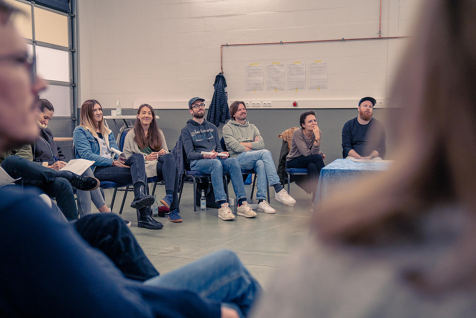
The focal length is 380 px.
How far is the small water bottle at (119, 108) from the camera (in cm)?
623.4
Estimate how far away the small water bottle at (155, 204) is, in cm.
387.9
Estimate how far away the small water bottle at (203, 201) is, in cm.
416.0
